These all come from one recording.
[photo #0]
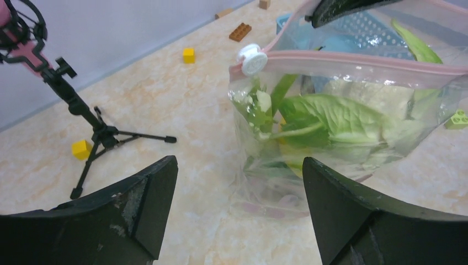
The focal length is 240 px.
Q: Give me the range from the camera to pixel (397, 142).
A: 7.2 inches
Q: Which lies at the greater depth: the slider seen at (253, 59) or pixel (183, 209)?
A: Pixel (183, 209)
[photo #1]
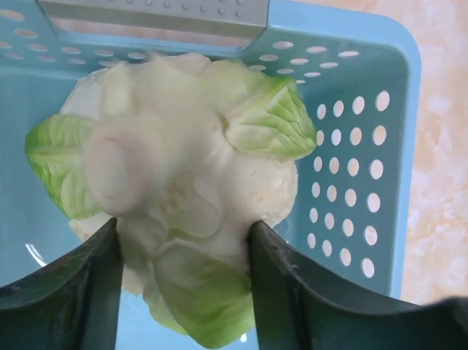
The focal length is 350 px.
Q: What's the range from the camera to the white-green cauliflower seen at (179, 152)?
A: 4.9 inches
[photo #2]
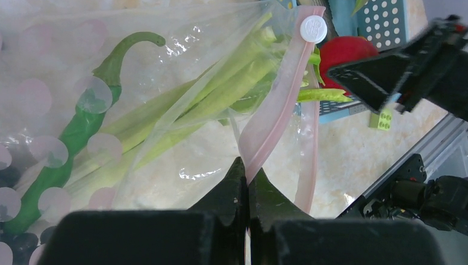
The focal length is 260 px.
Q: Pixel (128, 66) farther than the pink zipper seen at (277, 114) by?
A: 7.2 inches
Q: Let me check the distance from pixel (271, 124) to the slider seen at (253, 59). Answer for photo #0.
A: 2.4 inches
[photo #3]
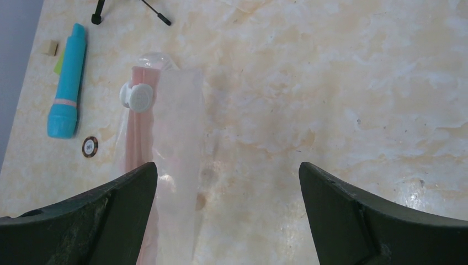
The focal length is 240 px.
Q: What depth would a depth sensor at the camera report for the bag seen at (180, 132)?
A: 14.3 inches
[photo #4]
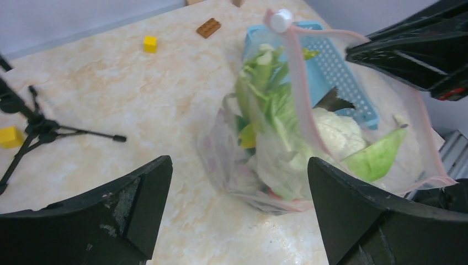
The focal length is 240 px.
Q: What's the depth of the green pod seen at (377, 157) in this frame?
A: 8.2 inches
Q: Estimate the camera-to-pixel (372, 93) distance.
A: 26.0 inches
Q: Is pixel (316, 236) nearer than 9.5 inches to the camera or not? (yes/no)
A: No
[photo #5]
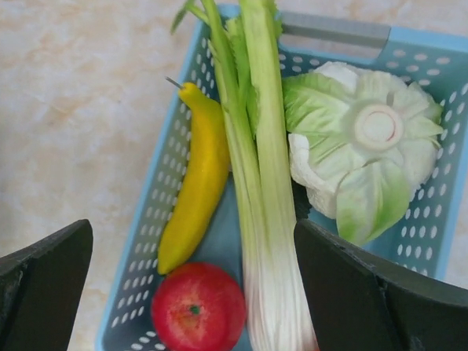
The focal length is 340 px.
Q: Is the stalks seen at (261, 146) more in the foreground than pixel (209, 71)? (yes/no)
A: Yes
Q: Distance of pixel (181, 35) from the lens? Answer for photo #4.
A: 23.0 inches
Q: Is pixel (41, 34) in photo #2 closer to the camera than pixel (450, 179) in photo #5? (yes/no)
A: No
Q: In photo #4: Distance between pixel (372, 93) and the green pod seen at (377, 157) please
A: 21.0 inches
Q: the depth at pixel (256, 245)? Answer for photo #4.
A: 16.7 inches
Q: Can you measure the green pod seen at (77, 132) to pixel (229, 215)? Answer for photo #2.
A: 11.2 inches
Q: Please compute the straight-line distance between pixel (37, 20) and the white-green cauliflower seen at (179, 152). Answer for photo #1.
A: 2.7 inches
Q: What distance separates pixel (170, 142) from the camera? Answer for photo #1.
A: 4.9 inches
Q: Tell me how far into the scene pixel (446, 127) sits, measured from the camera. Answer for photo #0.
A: 18.5 inches
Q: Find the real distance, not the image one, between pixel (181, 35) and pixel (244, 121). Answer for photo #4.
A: 16.3 inches
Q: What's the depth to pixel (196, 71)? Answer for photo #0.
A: 22.4 inches
